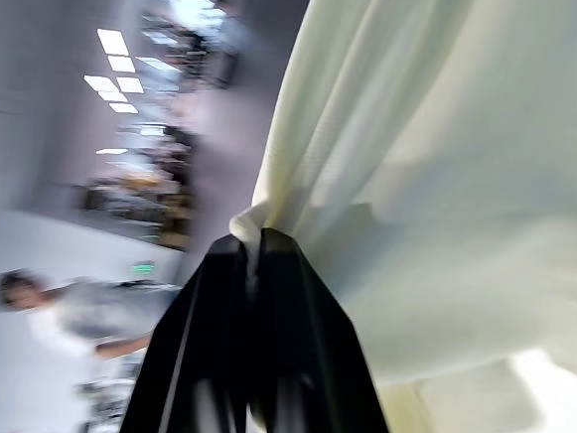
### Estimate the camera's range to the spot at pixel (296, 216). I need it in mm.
91

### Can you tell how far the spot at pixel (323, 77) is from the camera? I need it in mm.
86

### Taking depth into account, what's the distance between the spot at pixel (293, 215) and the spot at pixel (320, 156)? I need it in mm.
19

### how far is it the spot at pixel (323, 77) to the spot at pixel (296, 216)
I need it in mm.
39

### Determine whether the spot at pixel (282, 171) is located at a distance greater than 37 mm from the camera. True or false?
True.

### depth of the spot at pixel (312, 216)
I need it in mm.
92

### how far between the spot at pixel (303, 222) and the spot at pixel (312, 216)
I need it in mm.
3

